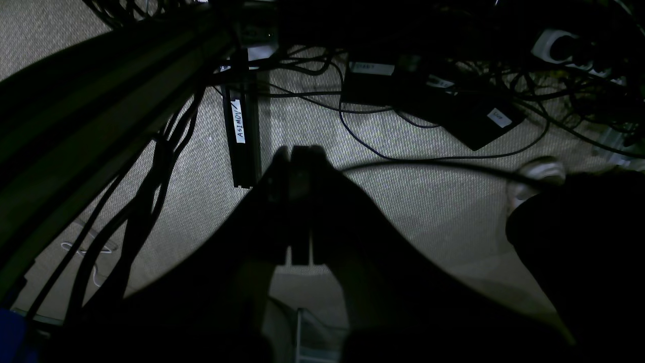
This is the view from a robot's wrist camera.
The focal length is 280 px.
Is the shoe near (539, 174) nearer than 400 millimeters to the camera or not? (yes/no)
No

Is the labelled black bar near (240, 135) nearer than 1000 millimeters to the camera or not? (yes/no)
Yes

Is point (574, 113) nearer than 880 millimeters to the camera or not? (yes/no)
Yes

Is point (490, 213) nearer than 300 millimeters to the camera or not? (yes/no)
No

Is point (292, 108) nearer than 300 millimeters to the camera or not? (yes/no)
No

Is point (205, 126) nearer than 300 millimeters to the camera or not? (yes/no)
No

